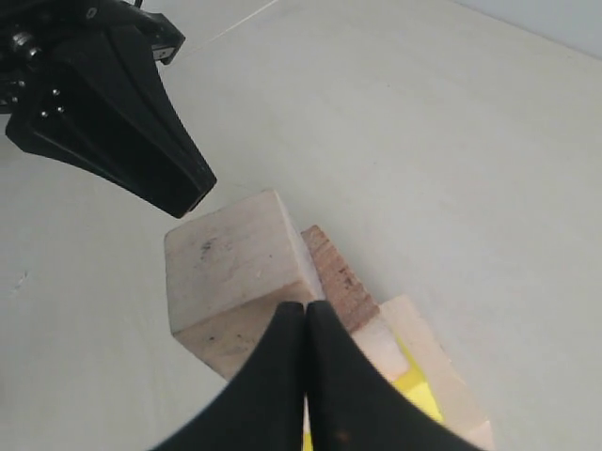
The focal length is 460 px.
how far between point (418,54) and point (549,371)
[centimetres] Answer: 39.1 cm
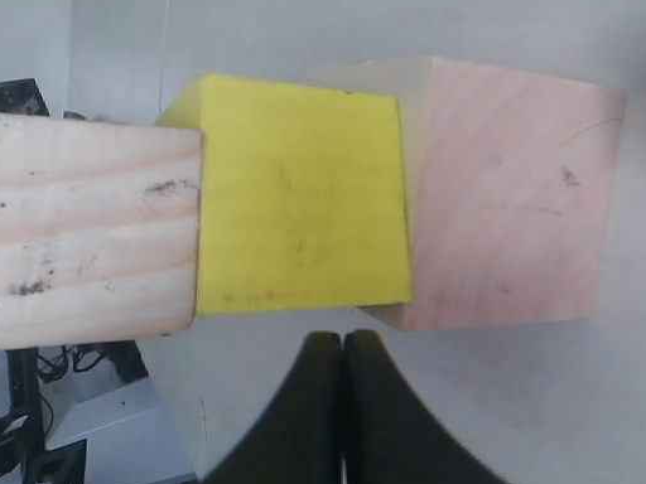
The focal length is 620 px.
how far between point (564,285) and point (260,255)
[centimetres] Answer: 10.8 cm
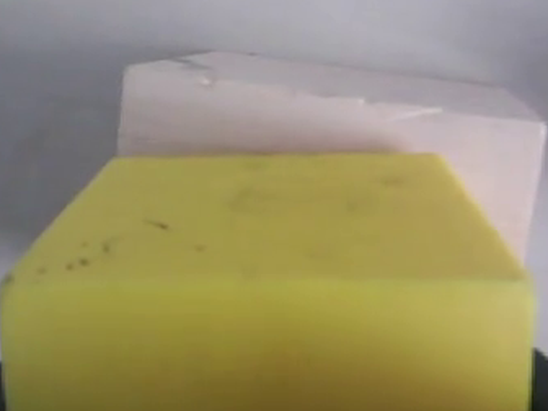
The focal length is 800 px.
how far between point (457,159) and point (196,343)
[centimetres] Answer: 7.8 cm
